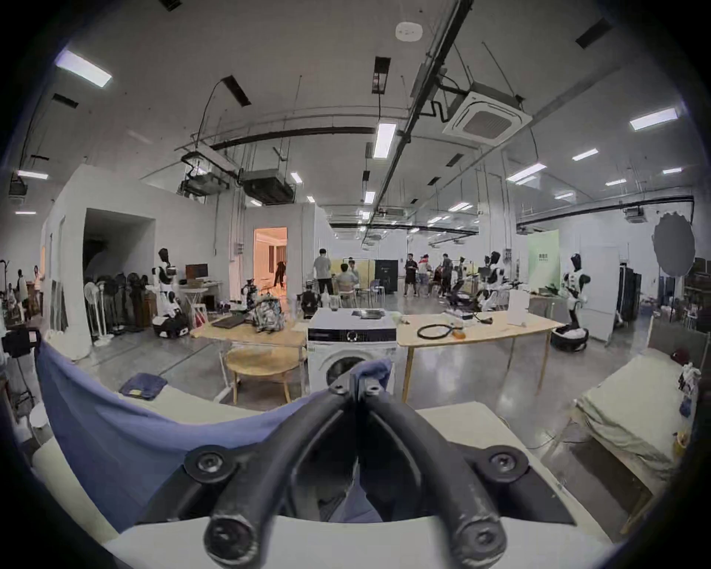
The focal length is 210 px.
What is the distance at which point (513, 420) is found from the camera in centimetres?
123.0

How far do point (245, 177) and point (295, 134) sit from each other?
2.060 metres

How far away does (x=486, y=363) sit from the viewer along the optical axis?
235.7 cm

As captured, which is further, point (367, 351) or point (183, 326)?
point (183, 326)

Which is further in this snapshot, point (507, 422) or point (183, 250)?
point (183, 250)

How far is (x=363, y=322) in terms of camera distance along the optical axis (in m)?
1.457

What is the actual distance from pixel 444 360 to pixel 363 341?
191.2 centimetres

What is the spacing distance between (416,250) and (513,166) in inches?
194.43

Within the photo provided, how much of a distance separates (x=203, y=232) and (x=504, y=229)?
29.367 ft

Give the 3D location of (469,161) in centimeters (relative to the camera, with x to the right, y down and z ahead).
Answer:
(421.0, -454.5, 618.6)

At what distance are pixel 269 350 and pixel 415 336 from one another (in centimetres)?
134.4

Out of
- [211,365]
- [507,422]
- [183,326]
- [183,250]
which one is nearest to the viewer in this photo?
[507,422]

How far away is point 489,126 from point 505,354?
3344 millimetres

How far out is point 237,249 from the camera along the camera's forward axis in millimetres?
5703

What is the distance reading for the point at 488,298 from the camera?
3709mm

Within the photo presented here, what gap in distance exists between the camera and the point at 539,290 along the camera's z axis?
3.411 m

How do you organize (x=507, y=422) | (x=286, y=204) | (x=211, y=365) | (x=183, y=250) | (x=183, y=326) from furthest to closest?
(x=286, y=204), (x=183, y=250), (x=183, y=326), (x=211, y=365), (x=507, y=422)

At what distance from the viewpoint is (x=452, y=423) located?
739 mm

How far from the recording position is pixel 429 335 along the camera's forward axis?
143.1 centimetres

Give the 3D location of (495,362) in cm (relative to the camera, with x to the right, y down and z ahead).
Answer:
(192.1, 106.8, 235.4)

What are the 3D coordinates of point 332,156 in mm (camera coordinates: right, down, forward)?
(-844, -4666, 6761)

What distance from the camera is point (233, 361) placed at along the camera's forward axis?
1543 millimetres

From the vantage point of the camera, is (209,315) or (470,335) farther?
(209,315)
